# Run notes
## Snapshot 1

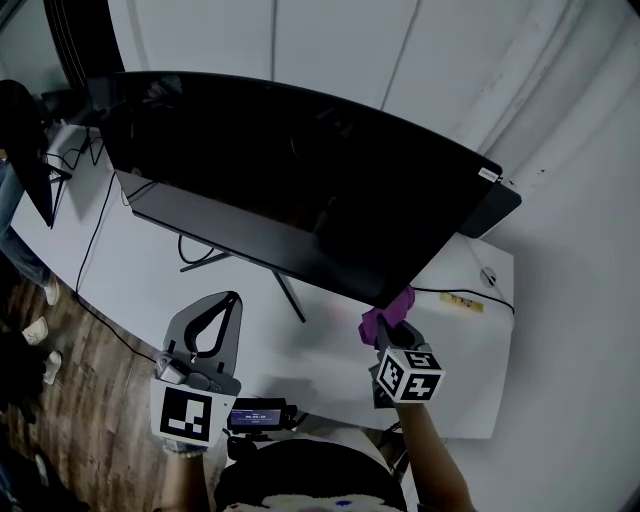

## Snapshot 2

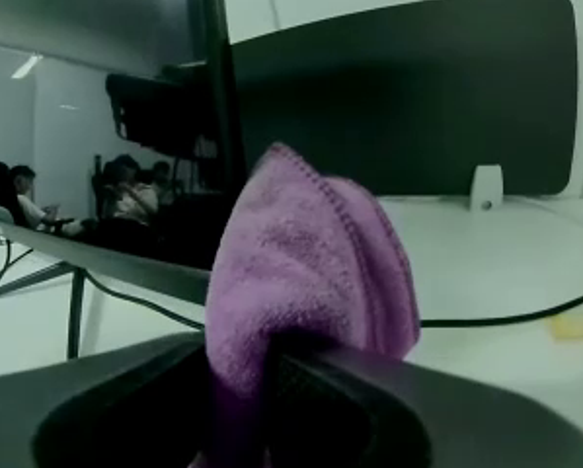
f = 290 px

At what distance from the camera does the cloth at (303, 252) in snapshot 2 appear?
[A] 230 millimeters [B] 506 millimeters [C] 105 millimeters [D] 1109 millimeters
C
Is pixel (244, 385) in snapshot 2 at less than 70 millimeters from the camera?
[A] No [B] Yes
A
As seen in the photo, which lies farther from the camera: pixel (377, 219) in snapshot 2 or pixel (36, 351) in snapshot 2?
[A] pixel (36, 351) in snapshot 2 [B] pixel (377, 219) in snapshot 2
A
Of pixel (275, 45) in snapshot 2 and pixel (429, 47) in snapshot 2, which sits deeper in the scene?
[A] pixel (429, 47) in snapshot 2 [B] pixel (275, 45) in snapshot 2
B
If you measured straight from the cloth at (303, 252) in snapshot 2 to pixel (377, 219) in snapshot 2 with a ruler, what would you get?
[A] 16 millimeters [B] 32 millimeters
B
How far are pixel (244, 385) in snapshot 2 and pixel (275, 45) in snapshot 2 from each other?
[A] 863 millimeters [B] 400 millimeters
B
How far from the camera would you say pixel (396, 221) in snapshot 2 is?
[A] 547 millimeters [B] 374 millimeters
B
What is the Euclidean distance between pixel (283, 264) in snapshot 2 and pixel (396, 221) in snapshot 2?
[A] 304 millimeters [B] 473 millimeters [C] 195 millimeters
A
